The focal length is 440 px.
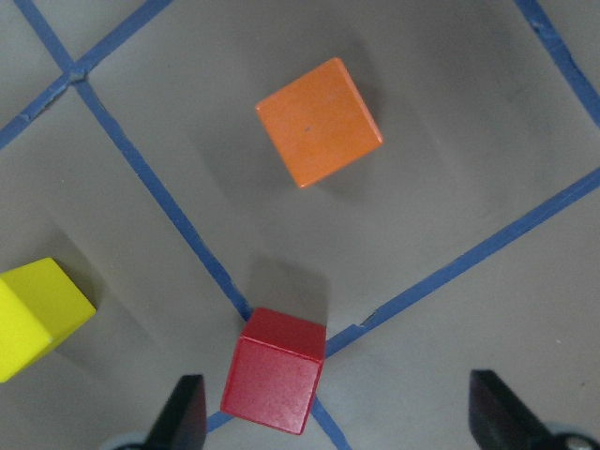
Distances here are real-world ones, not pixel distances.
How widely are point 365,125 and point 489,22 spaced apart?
4.15 inches

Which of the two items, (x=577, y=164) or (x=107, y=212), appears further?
(x=107, y=212)

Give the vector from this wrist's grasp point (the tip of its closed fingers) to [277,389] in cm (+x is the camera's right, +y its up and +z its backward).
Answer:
(-2.5, -3.3, -8.1)

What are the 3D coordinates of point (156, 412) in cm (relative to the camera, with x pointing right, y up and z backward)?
(-10.3, -13.2, -30.7)

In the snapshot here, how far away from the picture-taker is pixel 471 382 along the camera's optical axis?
0.144 m

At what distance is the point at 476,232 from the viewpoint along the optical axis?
0.266m

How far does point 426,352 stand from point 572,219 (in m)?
0.120

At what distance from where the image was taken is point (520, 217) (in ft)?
0.859

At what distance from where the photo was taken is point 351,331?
0.931 feet

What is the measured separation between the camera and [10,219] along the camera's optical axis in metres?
0.294

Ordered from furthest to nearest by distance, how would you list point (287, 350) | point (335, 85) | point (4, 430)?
point (4, 430) → point (287, 350) → point (335, 85)

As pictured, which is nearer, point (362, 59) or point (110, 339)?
point (362, 59)

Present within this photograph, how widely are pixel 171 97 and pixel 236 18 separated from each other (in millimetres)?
62

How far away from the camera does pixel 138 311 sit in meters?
0.296

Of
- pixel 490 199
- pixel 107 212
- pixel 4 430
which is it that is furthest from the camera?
pixel 4 430

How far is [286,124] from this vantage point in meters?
0.219

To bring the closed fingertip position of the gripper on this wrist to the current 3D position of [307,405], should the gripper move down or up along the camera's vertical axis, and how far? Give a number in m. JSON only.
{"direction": "down", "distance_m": 0.042}

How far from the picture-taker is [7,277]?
25.2cm

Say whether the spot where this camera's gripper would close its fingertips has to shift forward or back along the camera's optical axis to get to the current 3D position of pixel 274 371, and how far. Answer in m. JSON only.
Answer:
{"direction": "forward", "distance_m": 0.080}

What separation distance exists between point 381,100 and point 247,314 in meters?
0.159

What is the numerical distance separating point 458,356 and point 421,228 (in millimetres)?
87

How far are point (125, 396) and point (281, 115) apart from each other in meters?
0.227

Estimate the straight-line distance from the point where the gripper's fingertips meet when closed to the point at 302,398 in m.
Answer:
0.090

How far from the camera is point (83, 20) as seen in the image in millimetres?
269

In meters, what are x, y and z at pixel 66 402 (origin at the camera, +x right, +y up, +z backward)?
(-0.170, -0.128, -0.312)

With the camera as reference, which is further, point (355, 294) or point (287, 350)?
point (355, 294)

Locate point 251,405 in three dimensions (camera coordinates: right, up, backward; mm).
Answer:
(-28, -101, -244)
